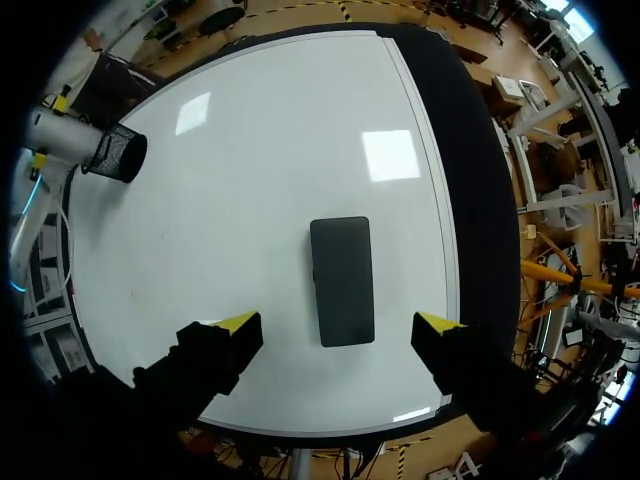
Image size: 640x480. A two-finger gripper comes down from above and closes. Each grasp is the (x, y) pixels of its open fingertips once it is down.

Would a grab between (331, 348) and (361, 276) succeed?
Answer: No

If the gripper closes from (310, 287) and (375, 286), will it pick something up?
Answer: Yes

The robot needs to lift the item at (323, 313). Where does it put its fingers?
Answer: [[305, 281], [379, 275]]

